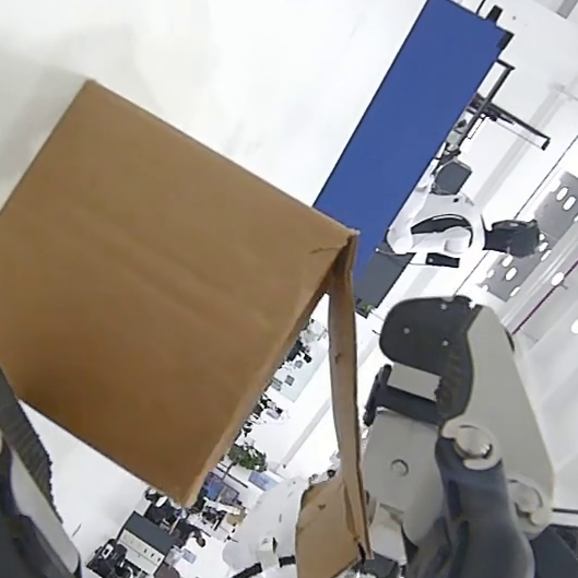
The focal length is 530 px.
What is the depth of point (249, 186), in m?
0.134
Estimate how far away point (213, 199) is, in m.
0.133
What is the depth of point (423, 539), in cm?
8.9
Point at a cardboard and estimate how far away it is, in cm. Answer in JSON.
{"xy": [140, 286], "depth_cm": 13.2}
